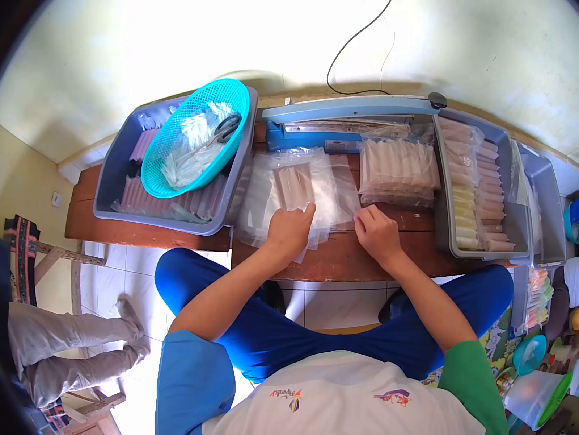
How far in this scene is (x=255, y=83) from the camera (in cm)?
53.8

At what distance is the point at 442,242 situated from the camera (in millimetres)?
447

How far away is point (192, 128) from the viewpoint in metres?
0.48

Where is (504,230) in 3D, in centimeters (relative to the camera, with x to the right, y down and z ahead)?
(61.1, 2.9, 40.8)

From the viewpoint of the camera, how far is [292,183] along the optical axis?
523 mm

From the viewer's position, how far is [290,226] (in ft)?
1.32

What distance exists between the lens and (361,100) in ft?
1.34

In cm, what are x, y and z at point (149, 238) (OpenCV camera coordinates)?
(-42.3, 5.7, 57.1)

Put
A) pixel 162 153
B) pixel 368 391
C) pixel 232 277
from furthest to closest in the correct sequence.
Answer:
pixel 162 153 → pixel 232 277 → pixel 368 391

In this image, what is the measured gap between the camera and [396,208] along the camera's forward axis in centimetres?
50.6

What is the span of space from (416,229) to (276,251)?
13.99 inches

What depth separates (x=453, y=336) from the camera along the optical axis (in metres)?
0.28

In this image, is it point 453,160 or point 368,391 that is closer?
point 368,391

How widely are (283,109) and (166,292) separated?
461mm

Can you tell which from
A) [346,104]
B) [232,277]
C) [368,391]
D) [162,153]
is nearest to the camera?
[368,391]

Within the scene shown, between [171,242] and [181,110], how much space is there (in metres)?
0.35

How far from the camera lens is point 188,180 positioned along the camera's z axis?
46.0 centimetres

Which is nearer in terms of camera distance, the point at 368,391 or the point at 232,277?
the point at 368,391

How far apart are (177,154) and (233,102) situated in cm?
19.3

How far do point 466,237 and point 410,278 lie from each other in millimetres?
214

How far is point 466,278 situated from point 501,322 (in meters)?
0.68

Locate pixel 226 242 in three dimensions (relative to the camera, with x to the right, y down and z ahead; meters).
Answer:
(-0.160, 0.061, 0.542)
